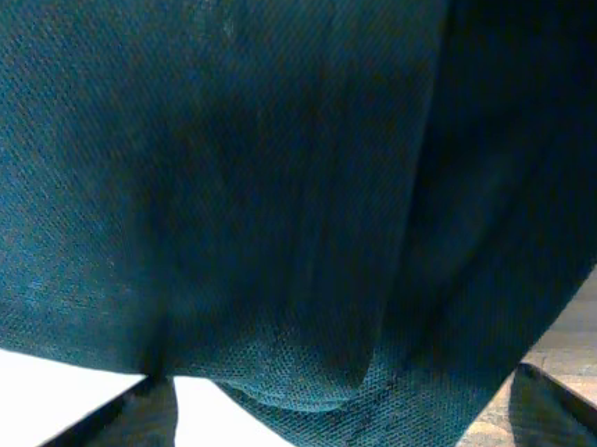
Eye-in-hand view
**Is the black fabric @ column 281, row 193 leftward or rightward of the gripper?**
Pretty sure it's left.

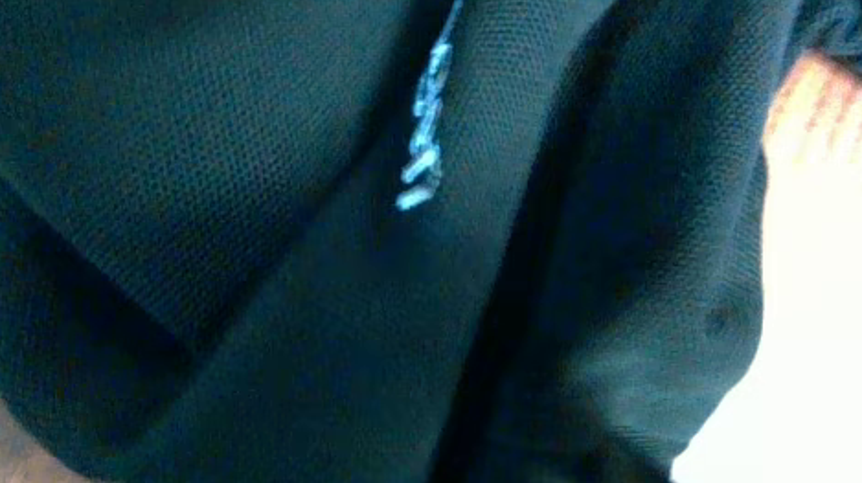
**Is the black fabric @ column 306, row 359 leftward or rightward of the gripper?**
Pretty sure it's left.

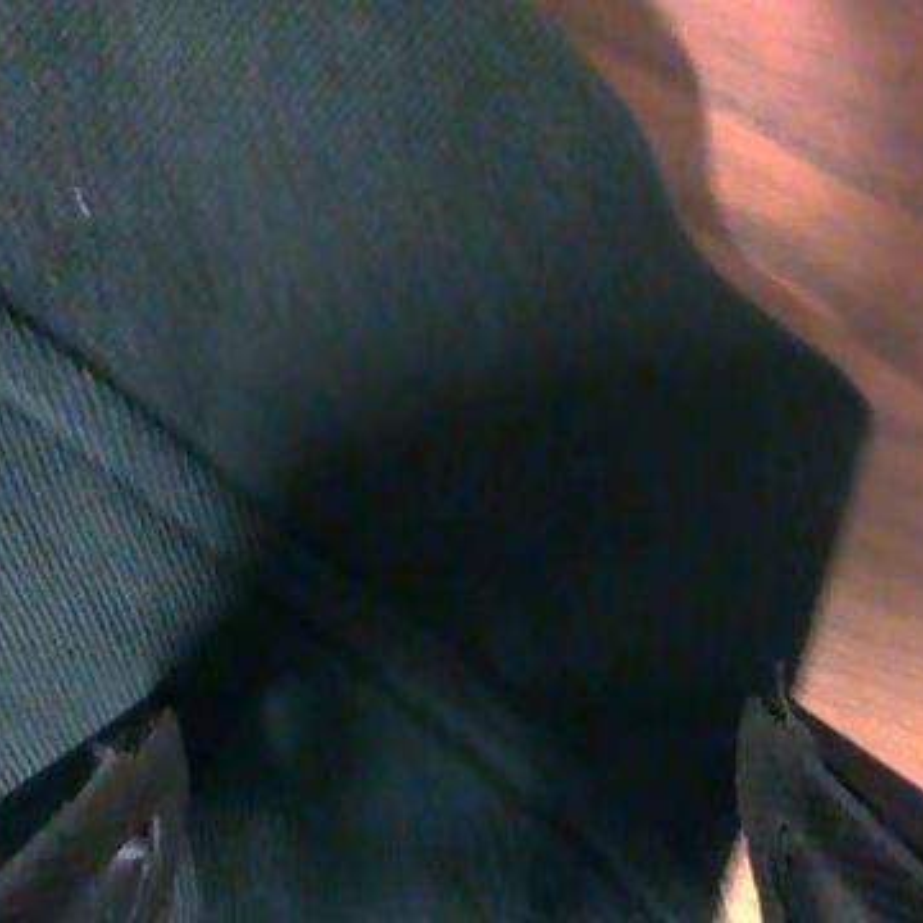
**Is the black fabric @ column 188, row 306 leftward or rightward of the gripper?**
Pretty sure it's left.

